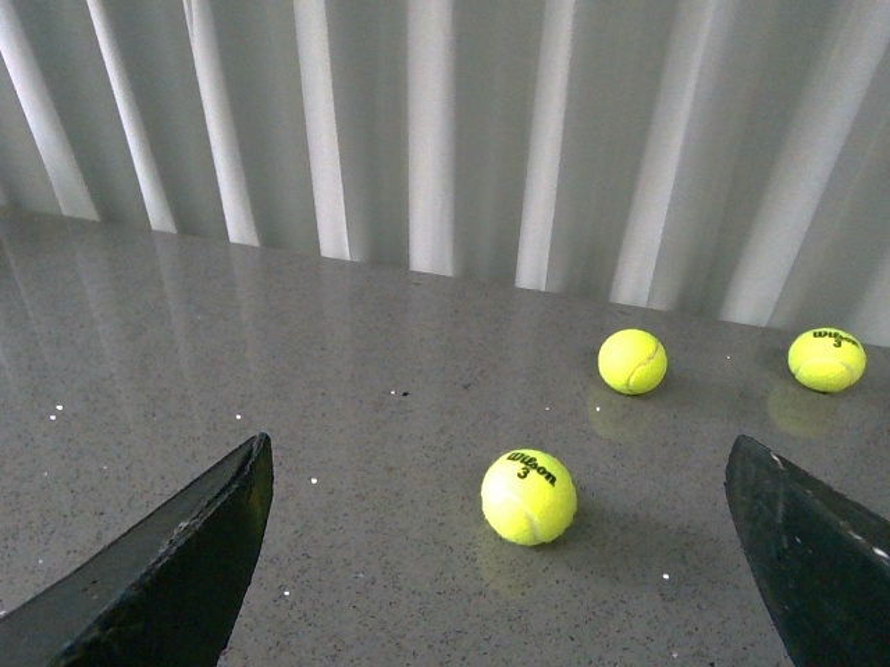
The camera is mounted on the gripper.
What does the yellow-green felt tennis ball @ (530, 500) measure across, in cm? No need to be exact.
approx. 7 cm
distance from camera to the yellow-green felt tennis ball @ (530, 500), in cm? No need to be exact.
approx. 38 cm
